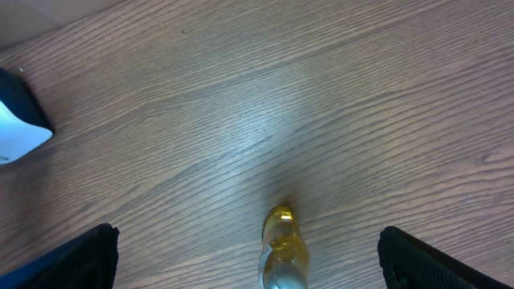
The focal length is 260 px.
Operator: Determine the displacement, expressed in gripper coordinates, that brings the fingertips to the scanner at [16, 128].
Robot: Go 29.8 centimeters left, 4.5 centimeters down and 22.5 centimeters forward.
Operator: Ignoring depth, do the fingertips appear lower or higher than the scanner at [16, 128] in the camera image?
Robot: The fingertips are lower in the camera image.
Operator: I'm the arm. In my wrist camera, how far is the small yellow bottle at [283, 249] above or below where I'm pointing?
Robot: Shift 9.4 centimeters down to line up.
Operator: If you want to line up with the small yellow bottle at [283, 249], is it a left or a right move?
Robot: Right, as far as I can tell.
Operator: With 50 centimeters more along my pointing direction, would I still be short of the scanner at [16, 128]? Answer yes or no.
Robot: no
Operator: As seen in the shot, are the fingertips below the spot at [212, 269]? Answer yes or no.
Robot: No.
